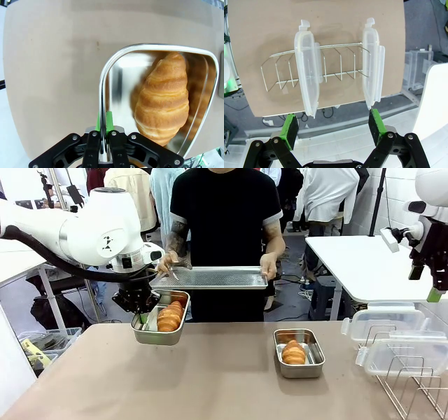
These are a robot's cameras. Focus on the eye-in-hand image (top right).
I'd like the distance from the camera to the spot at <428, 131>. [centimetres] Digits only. 72.0
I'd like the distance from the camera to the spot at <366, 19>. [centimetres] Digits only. 34.9
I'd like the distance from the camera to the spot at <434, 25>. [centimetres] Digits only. 133.6
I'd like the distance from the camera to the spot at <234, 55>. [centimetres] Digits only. 30.7
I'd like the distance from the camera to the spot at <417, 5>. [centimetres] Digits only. 118.4
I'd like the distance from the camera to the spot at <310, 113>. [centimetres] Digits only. 25.8
